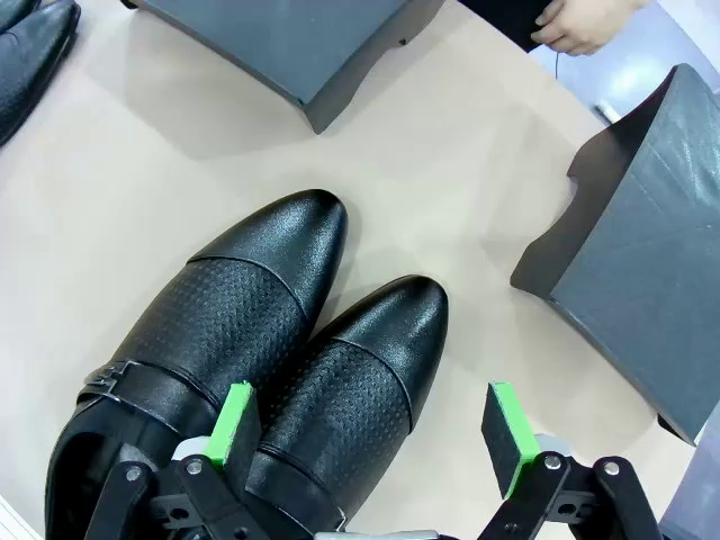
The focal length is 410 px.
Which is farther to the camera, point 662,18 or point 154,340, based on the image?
point 662,18

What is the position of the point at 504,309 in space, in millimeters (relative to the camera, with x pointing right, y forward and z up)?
(103, 279, -23)

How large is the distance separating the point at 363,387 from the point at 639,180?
0.718 feet

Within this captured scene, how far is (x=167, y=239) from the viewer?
9.77 inches

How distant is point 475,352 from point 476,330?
0.62 inches

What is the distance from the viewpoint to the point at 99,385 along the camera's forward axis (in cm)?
16.1

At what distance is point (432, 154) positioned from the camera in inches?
11.35

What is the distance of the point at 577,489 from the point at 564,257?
0.599ft

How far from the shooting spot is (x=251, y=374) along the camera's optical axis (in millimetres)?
186

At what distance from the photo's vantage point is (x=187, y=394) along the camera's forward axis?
0.529ft

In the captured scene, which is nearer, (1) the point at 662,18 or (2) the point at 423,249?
(2) the point at 423,249

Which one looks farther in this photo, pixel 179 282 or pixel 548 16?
pixel 548 16

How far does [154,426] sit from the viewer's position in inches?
5.80

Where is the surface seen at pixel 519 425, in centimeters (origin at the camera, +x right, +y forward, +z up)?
(4.5, 10.5, -4.2)

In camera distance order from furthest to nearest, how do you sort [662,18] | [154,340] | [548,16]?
[662,18]
[548,16]
[154,340]

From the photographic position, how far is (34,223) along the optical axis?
0.23 meters

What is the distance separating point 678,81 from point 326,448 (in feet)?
1.14

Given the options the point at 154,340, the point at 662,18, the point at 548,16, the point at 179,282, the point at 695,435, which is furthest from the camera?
the point at 662,18

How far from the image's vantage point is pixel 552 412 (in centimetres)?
27.4

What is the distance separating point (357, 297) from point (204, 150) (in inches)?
5.82

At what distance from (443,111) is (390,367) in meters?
0.20

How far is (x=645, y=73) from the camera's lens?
1.23m

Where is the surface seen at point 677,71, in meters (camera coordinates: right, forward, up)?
(0.244, 0.214, 0.159)
